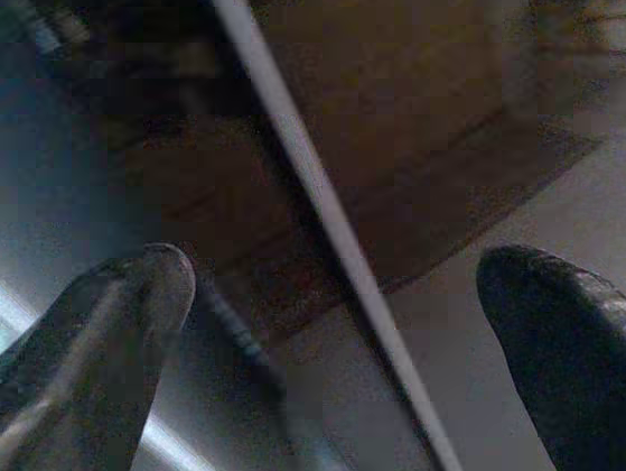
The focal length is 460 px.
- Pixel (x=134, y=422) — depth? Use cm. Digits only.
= 7.8
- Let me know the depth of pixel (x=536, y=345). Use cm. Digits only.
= 7.9
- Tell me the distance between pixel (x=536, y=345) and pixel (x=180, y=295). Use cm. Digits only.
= 7.0
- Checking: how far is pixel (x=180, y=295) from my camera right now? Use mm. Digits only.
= 96
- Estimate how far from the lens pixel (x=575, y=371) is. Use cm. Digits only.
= 6.9
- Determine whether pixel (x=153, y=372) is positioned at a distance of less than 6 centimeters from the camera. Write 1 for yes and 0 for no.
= 0
